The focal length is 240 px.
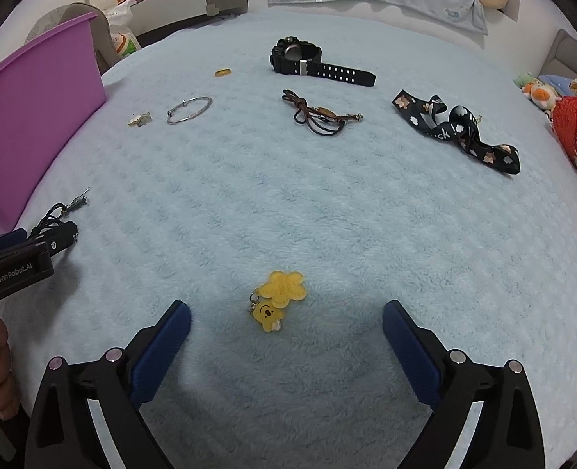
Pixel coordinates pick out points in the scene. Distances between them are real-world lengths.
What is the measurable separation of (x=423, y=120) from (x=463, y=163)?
0.053 m

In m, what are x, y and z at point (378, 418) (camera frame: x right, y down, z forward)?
(0.038, 0.076, 0.073)

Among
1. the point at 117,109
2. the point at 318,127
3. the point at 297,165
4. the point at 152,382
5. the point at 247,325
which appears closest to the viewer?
the point at 152,382

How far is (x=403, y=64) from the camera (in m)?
0.307

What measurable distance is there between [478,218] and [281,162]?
14.2 centimetres

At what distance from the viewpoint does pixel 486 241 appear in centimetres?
11.8

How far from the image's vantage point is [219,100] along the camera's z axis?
21.1 centimetres

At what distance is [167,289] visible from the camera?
0.106 meters

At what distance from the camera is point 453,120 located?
161mm

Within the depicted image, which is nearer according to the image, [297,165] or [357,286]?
[357,286]

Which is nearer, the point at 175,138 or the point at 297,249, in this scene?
the point at 297,249

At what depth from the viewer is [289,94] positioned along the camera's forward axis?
0.199 metres

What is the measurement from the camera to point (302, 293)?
10.0 centimetres

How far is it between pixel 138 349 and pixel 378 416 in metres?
0.097

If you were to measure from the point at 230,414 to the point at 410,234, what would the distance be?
126 millimetres

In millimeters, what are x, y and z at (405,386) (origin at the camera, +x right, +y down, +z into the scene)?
(51, 65, 79)

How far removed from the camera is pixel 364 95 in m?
0.213

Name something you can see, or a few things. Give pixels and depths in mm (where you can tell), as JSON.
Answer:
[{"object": "black cord necklace", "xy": [57, 211]}, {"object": "yellow charm keychain", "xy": [278, 298], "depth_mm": 98}, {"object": "black watch", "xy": [312, 61], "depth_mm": 236}]
